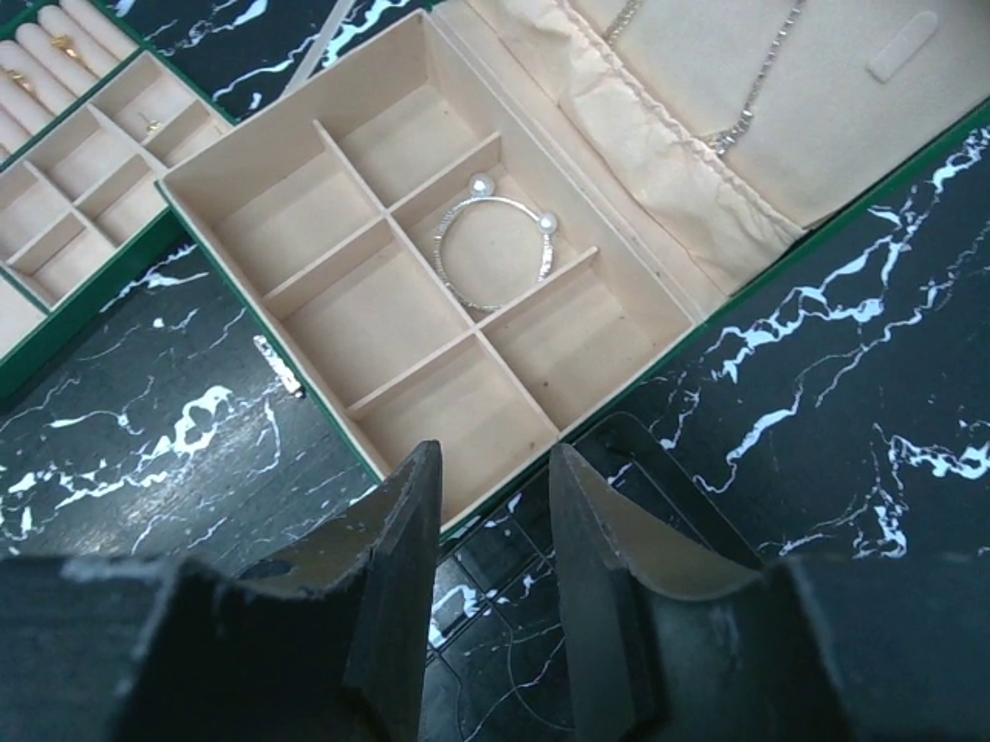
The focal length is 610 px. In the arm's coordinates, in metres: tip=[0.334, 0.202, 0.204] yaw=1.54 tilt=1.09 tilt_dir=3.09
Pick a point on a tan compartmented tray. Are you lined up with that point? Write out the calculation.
Tan compartmented tray: at (78, 197)
Where the gripper would land if lowered vertically: (483, 488)
Offset right in the picture: about -0.237 m
Offset up in the picture: about 0.169 m
Picture right, in the arm's axes = (cos(yaw), sin(yaw)) = (cos(1.54), sin(1.54)) = (0.031, 1.000)
Picture up, in the arm's axes = (-sin(yaw), cos(yaw)) = (-1.000, 0.031)
Move = offset right * picture right + offset up * picture up = -0.237 * (0.031, 1.000) + 0.169 * (-1.000, 0.031) = (-0.176, -0.232) m
Target = tip + move = (0.334, 0.202) + (-0.176, -0.232) = (0.158, -0.030) m
Length of the move = sqrt((-0.176)^2 + (-0.232)^2) = 0.291 m
Lined up (within 0.02 m)? 0.291 >= 0.02, so no
